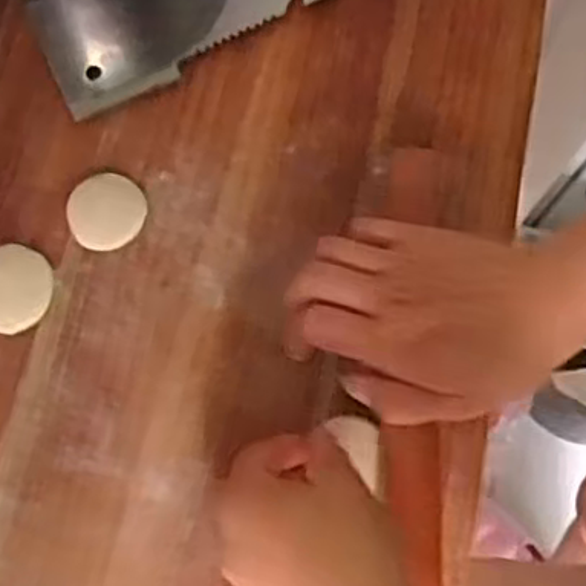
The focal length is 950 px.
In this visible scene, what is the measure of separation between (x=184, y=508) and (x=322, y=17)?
0.945 feet

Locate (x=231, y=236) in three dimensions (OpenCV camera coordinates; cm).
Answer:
(-3.4, -3.1, 52.0)

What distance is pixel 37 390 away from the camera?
1.628 ft

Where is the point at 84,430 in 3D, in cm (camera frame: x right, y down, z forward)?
(-10.6, 6.9, 49.2)

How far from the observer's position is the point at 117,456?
0.49 m

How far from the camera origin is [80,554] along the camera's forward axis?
18.78 inches

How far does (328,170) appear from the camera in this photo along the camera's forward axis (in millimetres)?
534

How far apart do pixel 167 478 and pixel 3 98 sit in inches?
9.07

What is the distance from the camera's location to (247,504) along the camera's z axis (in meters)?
0.41

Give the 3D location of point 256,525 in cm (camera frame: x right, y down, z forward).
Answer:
(-1.6, 9.1, 39.6)

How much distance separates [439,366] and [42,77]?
281 millimetres

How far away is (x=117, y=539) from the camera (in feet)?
1.57

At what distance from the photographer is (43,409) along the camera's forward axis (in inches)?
19.44

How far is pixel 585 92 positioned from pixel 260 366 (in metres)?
0.66

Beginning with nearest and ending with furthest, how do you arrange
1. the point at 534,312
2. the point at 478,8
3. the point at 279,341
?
the point at 534,312 < the point at 279,341 < the point at 478,8

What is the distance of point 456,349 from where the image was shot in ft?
1.47

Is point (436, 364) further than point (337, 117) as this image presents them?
No

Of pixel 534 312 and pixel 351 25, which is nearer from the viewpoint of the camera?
pixel 534 312

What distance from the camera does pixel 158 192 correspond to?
0.53 m

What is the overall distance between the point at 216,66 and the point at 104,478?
0.24 metres

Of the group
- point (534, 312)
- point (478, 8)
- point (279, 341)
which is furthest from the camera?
point (478, 8)
